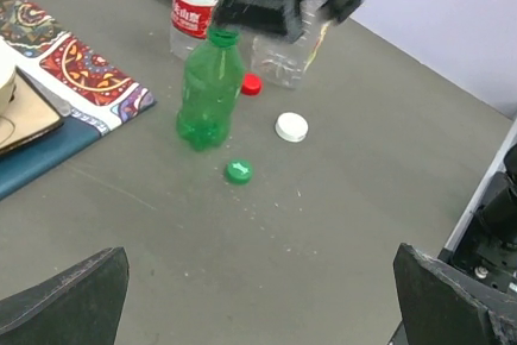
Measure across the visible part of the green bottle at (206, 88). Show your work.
True span ≈ 5.7 cm
Edge pixels: (183, 82), (237, 96)
Apparent span = √((237 - 183)² + (96 - 82)²) = 56 px
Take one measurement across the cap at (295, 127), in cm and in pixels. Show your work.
True span ≈ 4.1 cm
Edge pixels: (276, 127), (307, 127)
Apparent span = 307 - 276 = 31 px
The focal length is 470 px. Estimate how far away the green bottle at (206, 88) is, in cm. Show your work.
Depth = focal length · true span / apparent span = 470 · 5.7 / 56 = 47.8 cm
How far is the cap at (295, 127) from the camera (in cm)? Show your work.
Depth = focal length · true span / apparent span = 470 · 4.1 / 31 = 62.2 cm
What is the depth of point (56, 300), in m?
0.101
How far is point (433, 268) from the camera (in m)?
0.119
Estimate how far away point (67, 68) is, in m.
0.557
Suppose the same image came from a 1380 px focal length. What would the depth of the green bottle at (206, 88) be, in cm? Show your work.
Depth = focal length · true span / apparent span = 1380 · 5.7 / 56 = 140.5 cm
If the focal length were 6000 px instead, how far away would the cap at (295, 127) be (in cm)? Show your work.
Depth = focal length · true span / apparent span = 6000 · 4.1 / 31 = 793.5 cm
